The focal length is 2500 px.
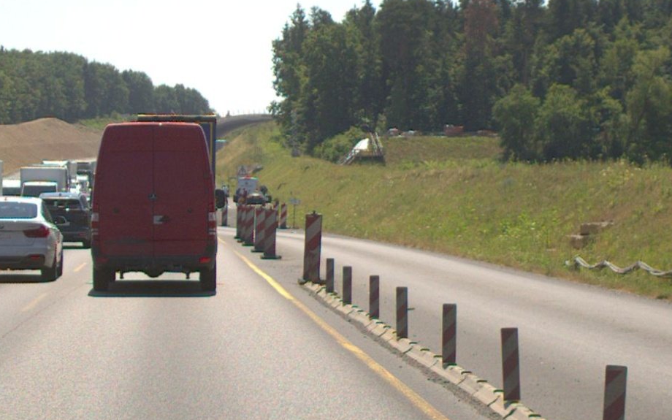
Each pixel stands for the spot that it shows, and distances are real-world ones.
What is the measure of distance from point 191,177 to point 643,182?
38.8 m

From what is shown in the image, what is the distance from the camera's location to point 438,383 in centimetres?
2007

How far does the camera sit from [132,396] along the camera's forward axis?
18623 mm

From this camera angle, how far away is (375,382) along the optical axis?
2033 centimetres

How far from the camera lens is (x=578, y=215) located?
7722 cm

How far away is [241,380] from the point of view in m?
20.3

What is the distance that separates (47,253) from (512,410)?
25.3 m

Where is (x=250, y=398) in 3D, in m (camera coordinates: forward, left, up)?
(18.63, 0.64, -1.39)

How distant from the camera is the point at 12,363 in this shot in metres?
22.2

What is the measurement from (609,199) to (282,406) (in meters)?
58.9

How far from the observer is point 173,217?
37.7m

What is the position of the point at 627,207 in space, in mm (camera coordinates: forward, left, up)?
(71130, -8214, 88)

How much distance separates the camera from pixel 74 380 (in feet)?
66.6

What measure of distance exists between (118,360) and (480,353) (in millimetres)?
3697

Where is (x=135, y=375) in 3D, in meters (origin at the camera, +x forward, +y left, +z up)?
(20.58, 1.65, -1.35)

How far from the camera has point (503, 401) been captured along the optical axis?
18.5m
